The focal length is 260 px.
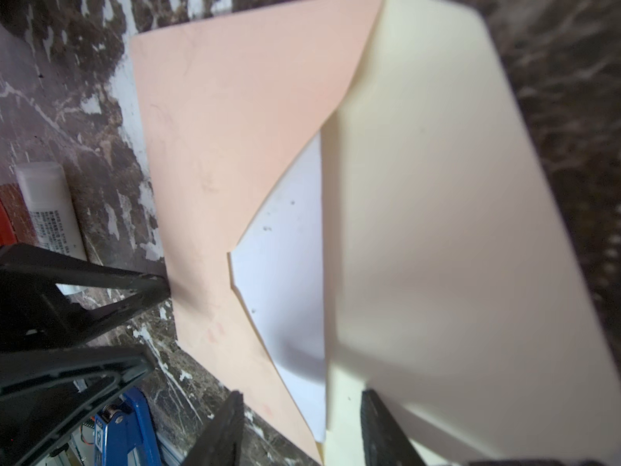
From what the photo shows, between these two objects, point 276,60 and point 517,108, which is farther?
point 276,60

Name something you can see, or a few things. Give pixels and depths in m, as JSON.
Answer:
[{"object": "letter", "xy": [284, 262], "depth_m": 0.099}, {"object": "white tube", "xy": [51, 206], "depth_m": 0.181}]

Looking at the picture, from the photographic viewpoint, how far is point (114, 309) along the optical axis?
0.491ft

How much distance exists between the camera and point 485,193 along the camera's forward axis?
0.06m

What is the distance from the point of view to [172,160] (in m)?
0.12

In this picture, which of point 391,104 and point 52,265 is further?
point 52,265

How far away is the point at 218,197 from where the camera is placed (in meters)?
0.11

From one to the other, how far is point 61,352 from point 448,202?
146 mm

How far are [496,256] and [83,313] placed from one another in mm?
210

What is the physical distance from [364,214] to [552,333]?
5.1 centimetres

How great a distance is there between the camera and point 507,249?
0.205 ft

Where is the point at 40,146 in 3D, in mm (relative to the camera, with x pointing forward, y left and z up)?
(202, 218, 65)

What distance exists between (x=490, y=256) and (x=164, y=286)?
15.7 centimetres

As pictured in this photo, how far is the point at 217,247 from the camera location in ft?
0.39

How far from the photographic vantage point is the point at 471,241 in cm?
6.6

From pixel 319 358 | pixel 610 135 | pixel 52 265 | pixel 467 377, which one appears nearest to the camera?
pixel 610 135

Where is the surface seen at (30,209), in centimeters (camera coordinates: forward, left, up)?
(17.9, 20.1, 1.6)

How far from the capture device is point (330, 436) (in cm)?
11.4
